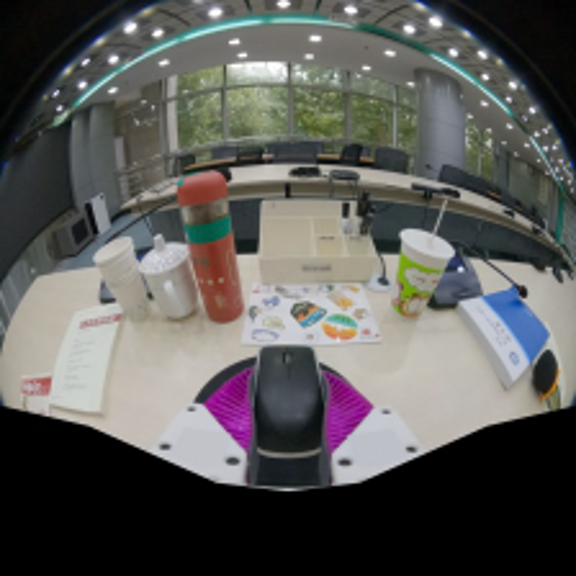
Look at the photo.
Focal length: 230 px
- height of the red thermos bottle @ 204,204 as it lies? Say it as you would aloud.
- two hundred seventeen millimetres
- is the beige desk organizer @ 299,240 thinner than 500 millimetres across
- yep
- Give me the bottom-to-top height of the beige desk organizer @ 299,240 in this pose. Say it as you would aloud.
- one hundred twelve millimetres
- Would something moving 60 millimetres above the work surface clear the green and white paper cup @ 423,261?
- nope
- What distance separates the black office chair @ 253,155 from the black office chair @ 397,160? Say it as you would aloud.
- one thousand eight hundred nine millimetres
